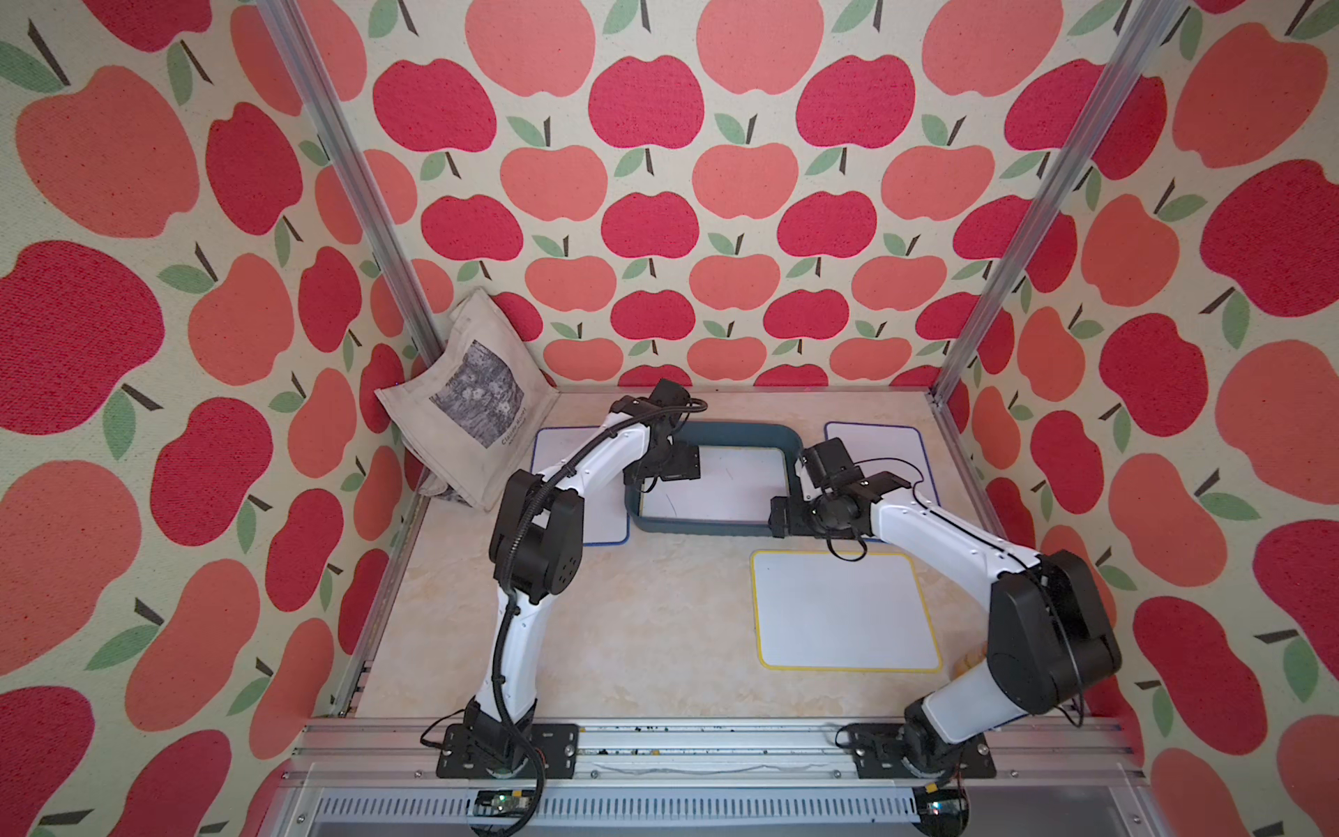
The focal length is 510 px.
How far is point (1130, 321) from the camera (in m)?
0.757
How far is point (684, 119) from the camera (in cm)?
84.5
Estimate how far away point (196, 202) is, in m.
0.590
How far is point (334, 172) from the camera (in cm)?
84.3
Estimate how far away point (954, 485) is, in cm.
107.1
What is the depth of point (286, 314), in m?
0.741
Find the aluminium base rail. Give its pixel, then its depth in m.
(669, 780), 0.738 m
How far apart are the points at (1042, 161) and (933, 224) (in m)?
0.181
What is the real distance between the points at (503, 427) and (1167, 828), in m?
1.219
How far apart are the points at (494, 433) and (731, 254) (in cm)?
59.9
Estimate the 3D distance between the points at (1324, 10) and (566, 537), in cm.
97.3
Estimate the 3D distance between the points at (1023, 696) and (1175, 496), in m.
0.434
